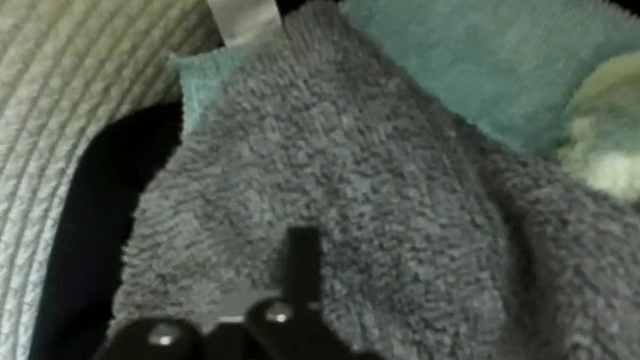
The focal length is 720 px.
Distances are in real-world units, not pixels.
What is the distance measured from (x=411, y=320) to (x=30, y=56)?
0.130 meters

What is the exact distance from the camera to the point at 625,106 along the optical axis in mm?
182

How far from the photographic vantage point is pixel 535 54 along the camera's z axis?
0.660 ft

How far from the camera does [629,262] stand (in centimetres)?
14.0

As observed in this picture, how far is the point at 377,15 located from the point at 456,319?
3.66 inches

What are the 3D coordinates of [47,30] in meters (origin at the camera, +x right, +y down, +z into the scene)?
(-0.075, -0.041, 0.202)

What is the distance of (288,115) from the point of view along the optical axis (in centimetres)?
18.6

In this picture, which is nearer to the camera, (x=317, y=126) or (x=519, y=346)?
(x=519, y=346)

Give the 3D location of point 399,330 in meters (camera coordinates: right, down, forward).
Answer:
(0.018, 0.033, 0.159)

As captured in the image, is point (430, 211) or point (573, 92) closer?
point (430, 211)

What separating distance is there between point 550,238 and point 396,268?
0.113 ft

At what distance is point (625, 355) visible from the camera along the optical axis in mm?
131

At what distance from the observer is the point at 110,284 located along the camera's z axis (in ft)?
0.785

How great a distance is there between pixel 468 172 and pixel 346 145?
3.1 cm

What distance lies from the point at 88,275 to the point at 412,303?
0.127 m

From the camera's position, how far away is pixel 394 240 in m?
0.165

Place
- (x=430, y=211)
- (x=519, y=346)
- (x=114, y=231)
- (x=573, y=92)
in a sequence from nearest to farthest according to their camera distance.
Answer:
(x=519, y=346) < (x=430, y=211) < (x=573, y=92) < (x=114, y=231)

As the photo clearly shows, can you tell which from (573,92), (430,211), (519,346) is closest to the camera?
(519,346)

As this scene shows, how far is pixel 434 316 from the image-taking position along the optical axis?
157 millimetres

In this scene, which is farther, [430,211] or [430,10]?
[430,10]

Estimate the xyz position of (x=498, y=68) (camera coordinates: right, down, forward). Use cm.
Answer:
(5.0, -3.1, 20.1)

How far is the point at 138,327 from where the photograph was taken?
0.385 feet

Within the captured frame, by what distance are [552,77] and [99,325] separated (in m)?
0.161
